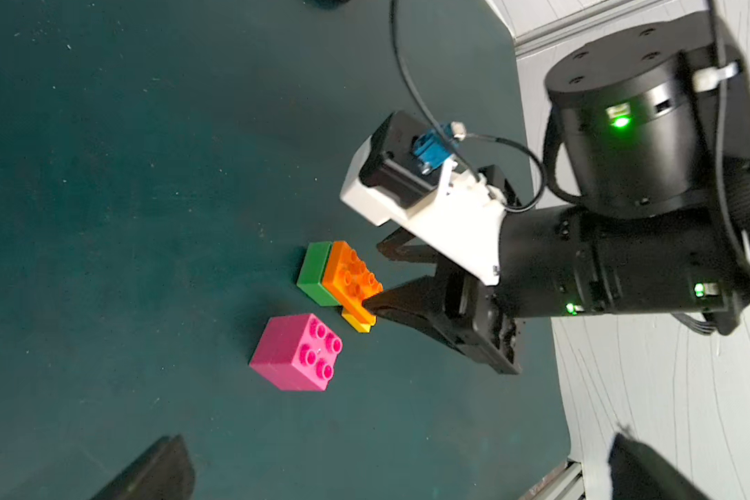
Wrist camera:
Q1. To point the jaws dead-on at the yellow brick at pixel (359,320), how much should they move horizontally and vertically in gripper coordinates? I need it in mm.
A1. Move the gripper 33mm left and 136mm down.

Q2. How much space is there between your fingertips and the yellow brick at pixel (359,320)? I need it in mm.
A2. I estimate 246mm.

